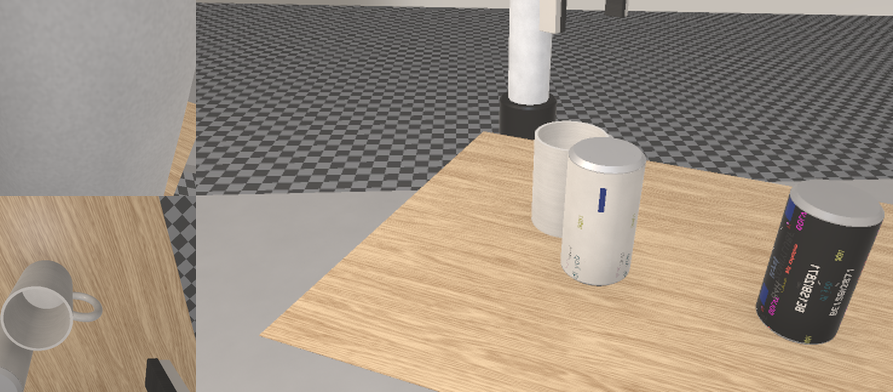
Input: Could you estimate how far the spot at (98,386) is from the camera? Tell me briefly.
Output: Looks like 42.0 centimetres.
Input: Can you measure the spot at (26,330) to the mug near (43,309)? Tell me briefly.
Output: Somewhere around 6.6 centimetres.
Input: depth of the mug near (43,309)
Answer in a sentence.
Output: It's roughly 35.0 centimetres from the lens.
Input: Tell me which of the can near (4,369) and the spot at (10,227) sits nearer to the lens. Answer in a sentence.
Output: The nearer one is the can near (4,369).
